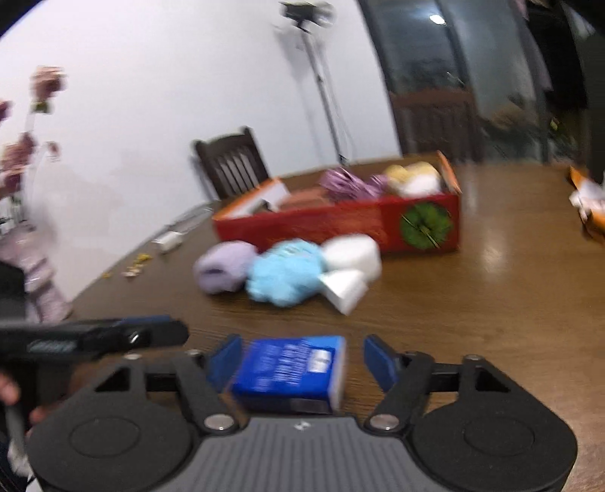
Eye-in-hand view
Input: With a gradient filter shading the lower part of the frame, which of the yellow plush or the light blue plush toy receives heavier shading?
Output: the light blue plush toy
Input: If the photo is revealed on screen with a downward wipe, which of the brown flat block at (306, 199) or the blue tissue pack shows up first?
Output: the brown flat block
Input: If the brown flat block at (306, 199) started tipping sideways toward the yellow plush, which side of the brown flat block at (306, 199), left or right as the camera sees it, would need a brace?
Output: right
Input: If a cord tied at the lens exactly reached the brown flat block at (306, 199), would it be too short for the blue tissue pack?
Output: no
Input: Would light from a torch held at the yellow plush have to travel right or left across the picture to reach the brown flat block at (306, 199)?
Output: left
